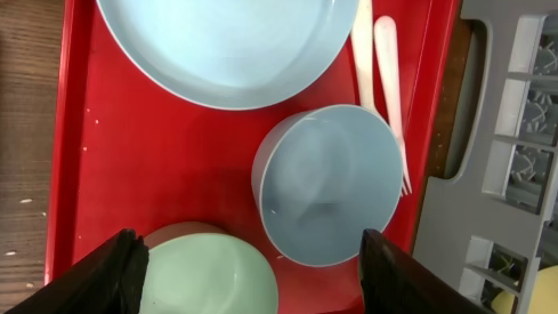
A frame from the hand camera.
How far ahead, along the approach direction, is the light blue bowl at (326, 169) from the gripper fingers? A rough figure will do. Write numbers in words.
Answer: one hundred eighty-seven millimetres
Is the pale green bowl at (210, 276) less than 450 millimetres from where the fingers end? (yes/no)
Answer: yes
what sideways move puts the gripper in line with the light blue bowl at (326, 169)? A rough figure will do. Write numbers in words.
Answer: right sixty-one millimetres
